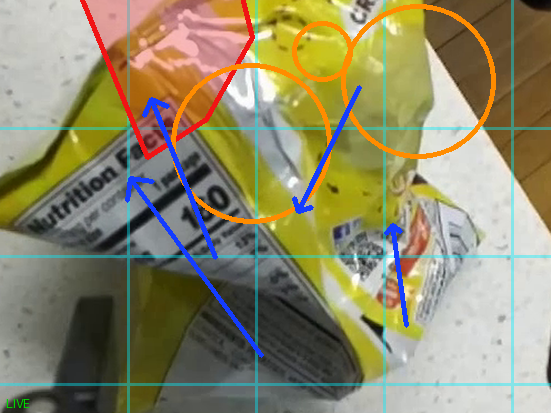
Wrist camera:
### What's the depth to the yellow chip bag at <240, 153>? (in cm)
17.3 cm

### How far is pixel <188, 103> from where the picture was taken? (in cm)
17.2 cm

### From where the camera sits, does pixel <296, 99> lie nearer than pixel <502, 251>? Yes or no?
Yes

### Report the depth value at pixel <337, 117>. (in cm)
18.3 cm

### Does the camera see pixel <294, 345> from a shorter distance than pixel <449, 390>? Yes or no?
Yes

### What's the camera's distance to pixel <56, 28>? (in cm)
24.4 cm

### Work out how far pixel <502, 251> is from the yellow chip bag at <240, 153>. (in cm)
14.0 cm

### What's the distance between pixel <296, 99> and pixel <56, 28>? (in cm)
10.3 cm

